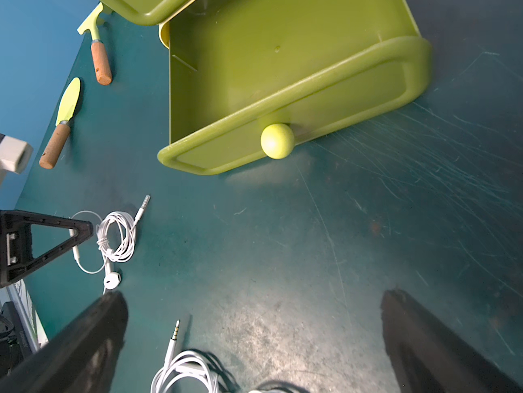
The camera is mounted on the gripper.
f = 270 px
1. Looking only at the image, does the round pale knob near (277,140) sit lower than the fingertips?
no
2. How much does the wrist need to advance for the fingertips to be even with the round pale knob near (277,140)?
10.7cm
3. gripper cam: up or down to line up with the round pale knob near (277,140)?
up
